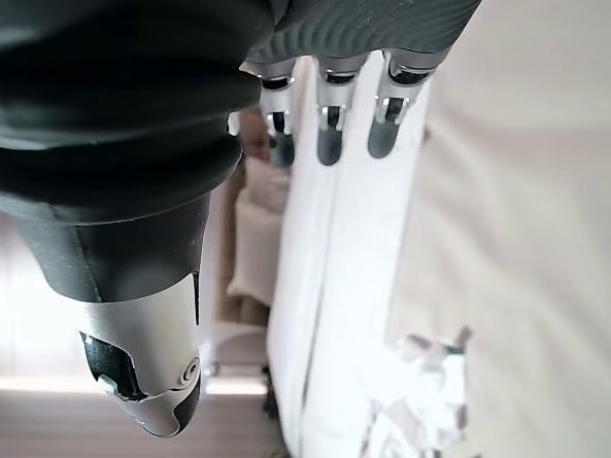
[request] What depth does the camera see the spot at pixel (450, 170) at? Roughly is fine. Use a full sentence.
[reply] The spot at pixel (450, 170) appears at a camera distance of 54cm.
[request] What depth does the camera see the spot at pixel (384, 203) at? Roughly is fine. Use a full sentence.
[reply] The spot at pixel (384, 203) appears at a camera distance of 69cm.
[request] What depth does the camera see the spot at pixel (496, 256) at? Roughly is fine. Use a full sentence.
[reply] The spot at pixel (496, 256) appears at a camera distance of 44cm.
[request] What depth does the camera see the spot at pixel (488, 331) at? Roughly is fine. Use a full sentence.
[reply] The spot at pixel (488, 331) appears at a camera distance of 43cm.
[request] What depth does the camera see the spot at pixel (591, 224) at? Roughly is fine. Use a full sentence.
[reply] The spot at pixel (591, 224) appears at a camera distance of 35cm.
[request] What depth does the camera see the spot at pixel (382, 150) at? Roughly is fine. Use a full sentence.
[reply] The spot at pixel (382, 150) appears at a camera distance of 17cm.
